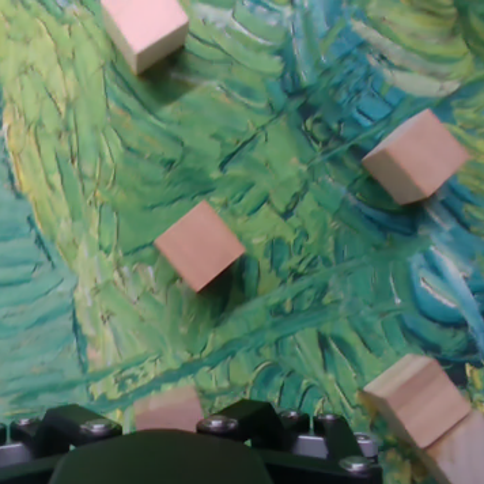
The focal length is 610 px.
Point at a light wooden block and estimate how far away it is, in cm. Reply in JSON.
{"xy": [415, 396], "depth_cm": 27.8}
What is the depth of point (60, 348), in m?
0.297
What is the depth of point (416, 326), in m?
0.309
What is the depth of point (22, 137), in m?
0.302
